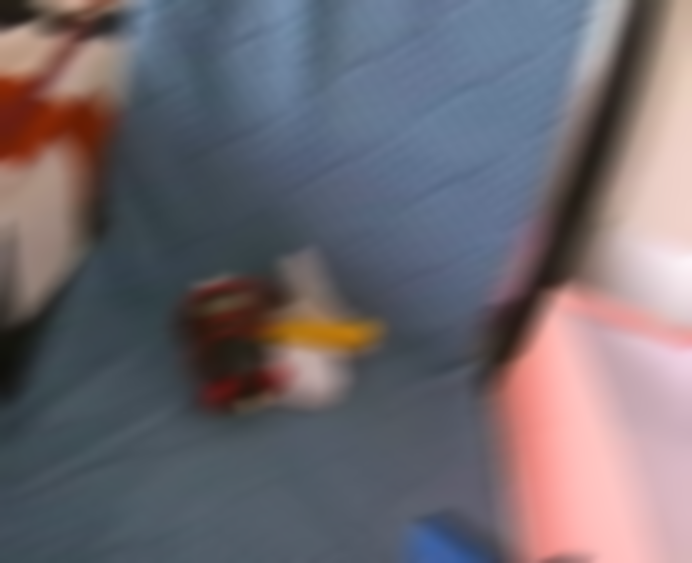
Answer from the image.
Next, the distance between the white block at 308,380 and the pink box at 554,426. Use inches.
7.7 inches
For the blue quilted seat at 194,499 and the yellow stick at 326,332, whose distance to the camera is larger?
The yellow stick
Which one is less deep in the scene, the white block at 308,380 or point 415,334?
The white block at 308,380
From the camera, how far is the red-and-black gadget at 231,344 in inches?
19.3 inches
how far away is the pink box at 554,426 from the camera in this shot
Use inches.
19.7 inches
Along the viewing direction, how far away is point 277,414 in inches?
20.2 inches
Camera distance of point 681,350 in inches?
23.7 inches
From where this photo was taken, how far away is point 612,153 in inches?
21.7 inches
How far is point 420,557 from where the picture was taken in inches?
5.3 inches
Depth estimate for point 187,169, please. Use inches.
21.5 inches
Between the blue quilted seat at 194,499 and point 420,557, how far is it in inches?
12.5 inches
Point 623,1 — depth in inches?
20.4 inches
